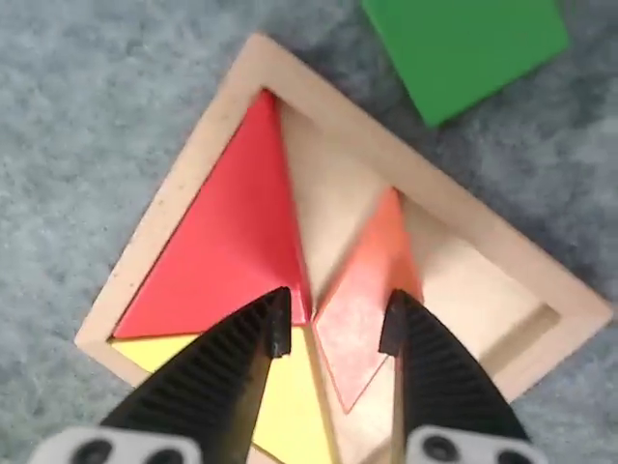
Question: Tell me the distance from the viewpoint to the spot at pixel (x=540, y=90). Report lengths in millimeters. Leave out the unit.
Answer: 110

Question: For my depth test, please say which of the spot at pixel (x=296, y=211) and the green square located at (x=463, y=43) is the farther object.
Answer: spot at pixel (x=296, y=211)

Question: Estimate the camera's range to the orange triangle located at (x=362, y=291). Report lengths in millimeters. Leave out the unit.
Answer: 132

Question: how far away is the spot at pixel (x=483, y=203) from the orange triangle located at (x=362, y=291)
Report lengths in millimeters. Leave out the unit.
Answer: 43

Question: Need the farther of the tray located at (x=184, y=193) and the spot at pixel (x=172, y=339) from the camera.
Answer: spot at pixel (x=172, y=339)

